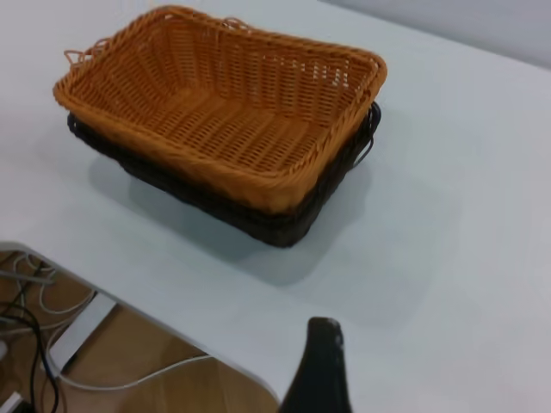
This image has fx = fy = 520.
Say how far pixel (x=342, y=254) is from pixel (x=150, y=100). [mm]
~301 mm
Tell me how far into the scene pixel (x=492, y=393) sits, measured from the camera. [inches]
Pixel (x=492, y=393) sits about 18.4 in away.
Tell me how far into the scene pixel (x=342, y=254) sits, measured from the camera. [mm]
Close to 558 mm.
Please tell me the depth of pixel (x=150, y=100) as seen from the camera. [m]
About 0.644 m from the camera.
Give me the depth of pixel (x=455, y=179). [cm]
Around 60.4 cm.
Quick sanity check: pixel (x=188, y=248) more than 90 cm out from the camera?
No.
